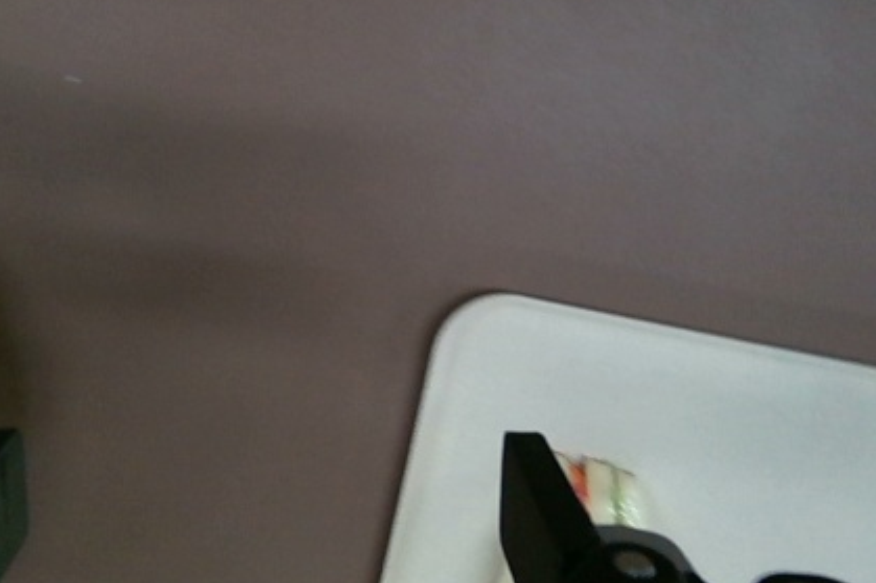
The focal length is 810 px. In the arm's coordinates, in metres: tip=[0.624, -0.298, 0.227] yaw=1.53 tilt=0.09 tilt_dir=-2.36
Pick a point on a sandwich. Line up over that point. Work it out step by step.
Sandwich: pixel (607, 479)
Where the gripper would land: (333, 240)
Error right in the image ~ 0.132 m
Error up in the image ~ -0.119 m
Image right, in the arm's axes = (cos(yaw), sin(yaw)) = (cos(1.53), sin(1.53)) = (0.041, 0.999)
Image up, in the arm's axes = (-sin(yaw), cos(yaw)) = (-0.999, 0.041)
Move = error right * image right + error up * image up = 0.132 * (0.041, 0.999) + (-0.119) * (-0.999, 0.041) = (0.124, 0.127) m
Goal = tip + move = (0.624, -0.298) + (0.124, 0.127) = (0.748, -0.171) m
Length of the move = sqrt(0.124**2 + 0.127**2) = 0.177 m
Lined up before moving (within 0.02 m)? 0.177 >= 0.02, so no
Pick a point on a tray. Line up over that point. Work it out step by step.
Tray: pixel (743, 423)
Where the gripper would land: (333, 240)
Error right in the image ~ 0.196 m
Error up in the image ~ -0.090 m
Image right, in the arm's axes = (cos(yaw), sin(yaw)) = (cos(1.53), sin(1.53)) = (0.041, 0.999)
Image up, in the arm's axes = (-sin(yaw), cos(yaw)) = (-0.999, 0.041)
Move = error right * image right + error up * image up = 0.196 * (0.041, 0.999) + (-0.090) * (-0.999, 0.041) = (0.098, 0.192) m
Goal = tip + move = (0.624, -0.298) + (0.098, 0.192) = (0.722, -0.106) m
Length of the move = sqrt(0.098**2 + 0.192**2) = 0.216 m
Lined up before moving (within 0.02 m)? 0.216 >= 0.02, so no
